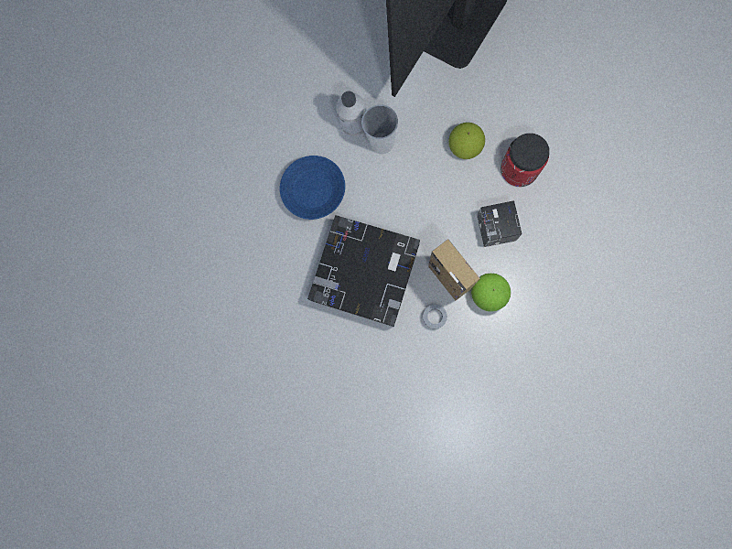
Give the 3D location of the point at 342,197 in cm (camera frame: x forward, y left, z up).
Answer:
(122.4, 5.2, 17.1)

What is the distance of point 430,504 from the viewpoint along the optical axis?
3.726 feet

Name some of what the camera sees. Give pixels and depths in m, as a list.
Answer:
- bottle [350, 113]: 1.171 m
- box [364, 270]: 1.172 m

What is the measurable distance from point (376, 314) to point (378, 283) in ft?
0.216

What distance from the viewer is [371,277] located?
116.9 cm

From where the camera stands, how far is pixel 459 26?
1.268 m

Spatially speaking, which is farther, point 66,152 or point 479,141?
point 66,152

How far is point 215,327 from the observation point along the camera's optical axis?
1.225m

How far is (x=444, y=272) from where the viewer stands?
1.070 m

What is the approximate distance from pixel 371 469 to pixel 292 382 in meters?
0.247

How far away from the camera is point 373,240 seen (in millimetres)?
1181

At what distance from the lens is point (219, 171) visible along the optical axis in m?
1.280

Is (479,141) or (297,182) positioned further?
(297,182)

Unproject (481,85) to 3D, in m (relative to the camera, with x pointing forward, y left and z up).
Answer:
(1.264, -0.264, 0.432)

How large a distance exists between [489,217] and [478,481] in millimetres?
545

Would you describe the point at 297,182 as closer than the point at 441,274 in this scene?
No

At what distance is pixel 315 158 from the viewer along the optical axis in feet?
4.084

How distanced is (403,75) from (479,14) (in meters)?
0.297
